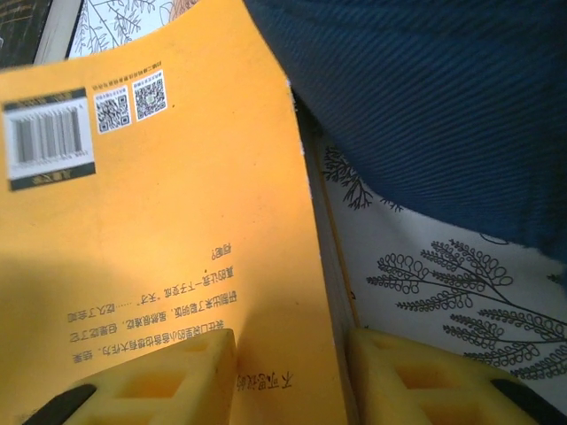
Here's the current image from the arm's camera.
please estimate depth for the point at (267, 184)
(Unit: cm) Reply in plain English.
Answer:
From the viewpoint of this photo, the point at (267, 184) is 10.4 cm away.
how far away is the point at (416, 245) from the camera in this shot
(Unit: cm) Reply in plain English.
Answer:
Relative to the camera, the point at (416, 245) sits at a depth of 9.2 cm.
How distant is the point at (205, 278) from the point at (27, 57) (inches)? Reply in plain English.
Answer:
From the point at (27, 57) to the point at (205, 278) it is 8.5 in.
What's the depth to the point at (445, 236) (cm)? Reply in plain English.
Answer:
The camera is separated from the point at (445, 236) by 8.9 cm.
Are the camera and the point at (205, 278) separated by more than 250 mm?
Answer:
nope
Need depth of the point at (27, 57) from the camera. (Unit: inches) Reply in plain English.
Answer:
Looking through the camera, the point at (27, 57) is about 8.7 in away.
